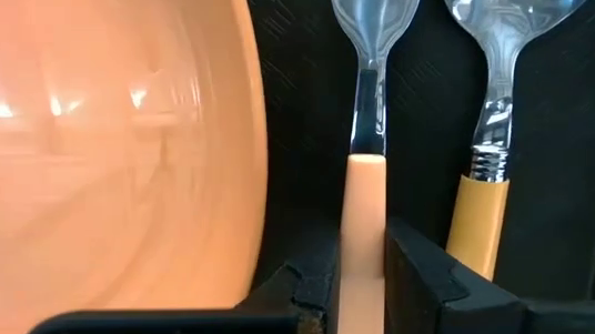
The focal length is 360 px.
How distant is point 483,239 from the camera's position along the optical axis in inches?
4.06

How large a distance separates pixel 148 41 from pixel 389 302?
100 millimetres

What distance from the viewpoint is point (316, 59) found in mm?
105

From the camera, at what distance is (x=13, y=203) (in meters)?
0.13

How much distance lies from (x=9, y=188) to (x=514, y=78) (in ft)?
0.55

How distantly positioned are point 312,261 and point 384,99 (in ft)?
0.17

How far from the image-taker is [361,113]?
0.332 ft

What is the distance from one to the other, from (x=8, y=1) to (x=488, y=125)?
146 millimetres

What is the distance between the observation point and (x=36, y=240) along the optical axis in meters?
0.14

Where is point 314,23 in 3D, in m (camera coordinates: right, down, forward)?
(0.005, -0.041, 0.103)

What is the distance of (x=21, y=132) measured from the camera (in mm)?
125

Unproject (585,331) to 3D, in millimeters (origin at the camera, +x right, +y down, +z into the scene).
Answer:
(28, 16, 33)

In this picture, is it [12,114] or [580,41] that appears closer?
[580,41]

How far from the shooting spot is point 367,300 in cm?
9.7

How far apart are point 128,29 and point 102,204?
5.8 cm

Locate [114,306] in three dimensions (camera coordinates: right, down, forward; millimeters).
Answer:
(-66, 51, 136)

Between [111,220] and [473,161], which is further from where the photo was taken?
[111,220]

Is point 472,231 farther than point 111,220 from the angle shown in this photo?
No

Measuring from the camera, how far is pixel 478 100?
0.331 ft

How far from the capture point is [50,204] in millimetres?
130

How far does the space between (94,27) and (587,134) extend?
149mm
